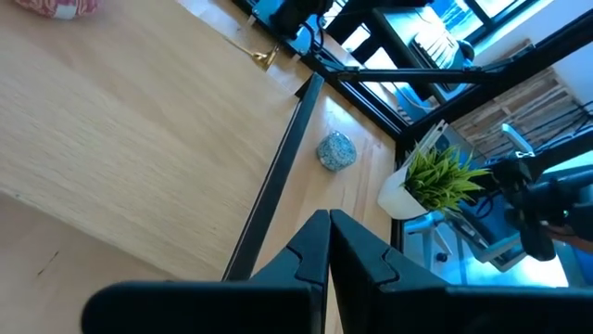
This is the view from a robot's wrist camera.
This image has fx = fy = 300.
sideways move to the plant:
right: 20 centimetres
the blue-grey ball depth along approach from the fingertips:
37 centimetres
the plant distance along gripper axis:
34 centimetres
the blue-grey ball sideways correction:
right: 5 centimetres
